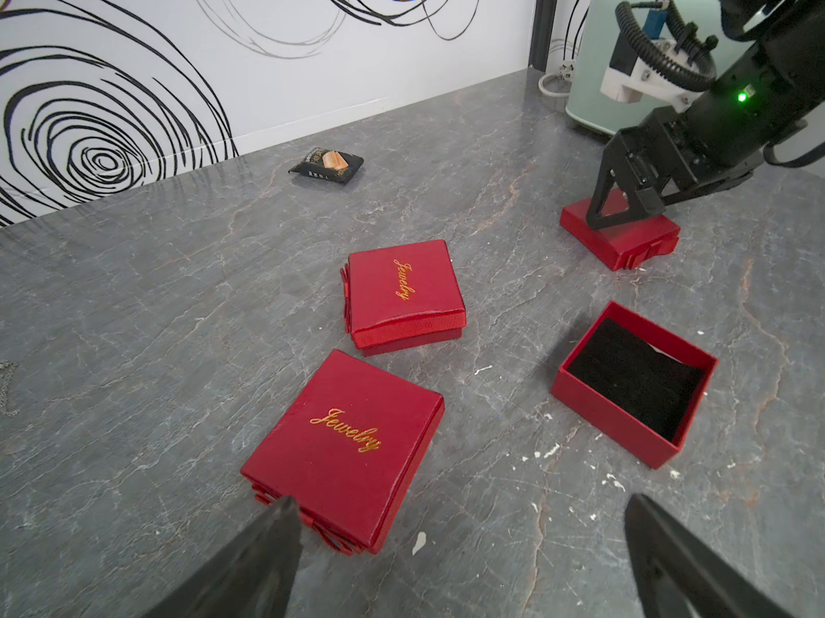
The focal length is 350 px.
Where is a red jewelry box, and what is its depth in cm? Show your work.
Location: (339, 456)
Opposite edges: (279, 421), (410, 482)
Size in pixels = sqrt((410 - 279)**2 + (482 - 421)**2) = 145 px
True size ~ 8.5 cm
Distance = focal length * true size / size in pixels = 350 * 8.5 / 145 = 20.5 cm
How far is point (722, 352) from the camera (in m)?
0.28
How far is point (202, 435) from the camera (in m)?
0.24
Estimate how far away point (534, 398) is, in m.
0.26
